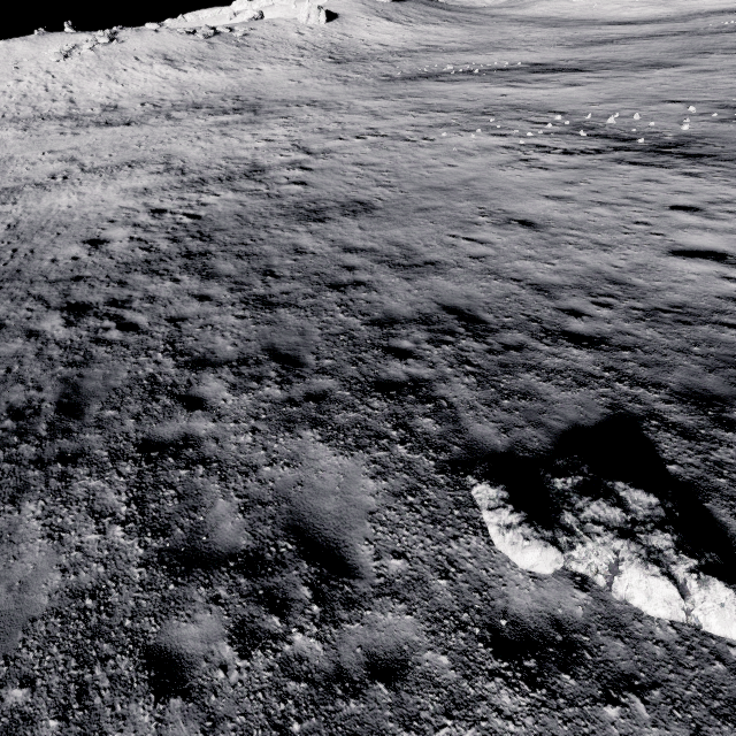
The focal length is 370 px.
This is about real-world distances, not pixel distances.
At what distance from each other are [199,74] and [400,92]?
25.7 metres

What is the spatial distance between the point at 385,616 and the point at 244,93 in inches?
1687

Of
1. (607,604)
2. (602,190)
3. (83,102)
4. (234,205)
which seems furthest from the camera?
(83,102)

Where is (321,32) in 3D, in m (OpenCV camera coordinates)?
(-6.48, -46.63, 51.19)

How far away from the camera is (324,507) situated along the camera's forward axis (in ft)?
16.8

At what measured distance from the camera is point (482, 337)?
25.7ft

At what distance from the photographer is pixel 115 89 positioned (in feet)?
122

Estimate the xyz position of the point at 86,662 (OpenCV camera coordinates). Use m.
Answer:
(-3.02, 3.17, 3.96)

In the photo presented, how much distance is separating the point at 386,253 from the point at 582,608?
9.55 meters

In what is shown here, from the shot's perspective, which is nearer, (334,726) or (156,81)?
(334,726)

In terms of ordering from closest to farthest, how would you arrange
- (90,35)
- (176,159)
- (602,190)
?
(602,190), (176,159), (90,35)

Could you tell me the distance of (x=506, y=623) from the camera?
13.0 feet

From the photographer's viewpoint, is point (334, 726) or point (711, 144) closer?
point (334, 726)

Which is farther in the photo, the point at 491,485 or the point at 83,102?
the point at 83,102

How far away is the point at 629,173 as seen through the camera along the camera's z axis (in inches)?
558

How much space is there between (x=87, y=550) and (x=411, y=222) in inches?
471

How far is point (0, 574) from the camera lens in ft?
15.4

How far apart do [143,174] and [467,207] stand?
1793 cm

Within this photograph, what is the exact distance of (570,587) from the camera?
4.15 meters

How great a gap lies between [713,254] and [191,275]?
1445 centimetres

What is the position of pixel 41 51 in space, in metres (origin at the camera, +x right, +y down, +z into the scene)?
(-39.48, -38.37, 44.56)

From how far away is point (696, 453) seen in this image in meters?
5.36

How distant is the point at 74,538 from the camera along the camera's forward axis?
5.01 m
